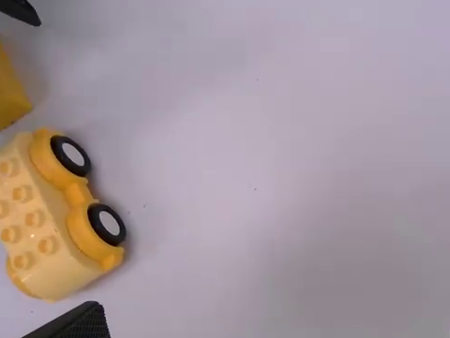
If pixel rows were numbered from the bottom of the photo upward, which of the yellow block located at (5, 103) or the yellow car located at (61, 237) would sit on a higher-numbered row?
The yellow block

Does a leftward nudge carry the yellow car away from the centre or toward the centre of the image?
Away from the centre

Would nudging the yellow car a little to the right in the camera's view make the gap between the yellow car and the gripper larger or smaller?
Smaller

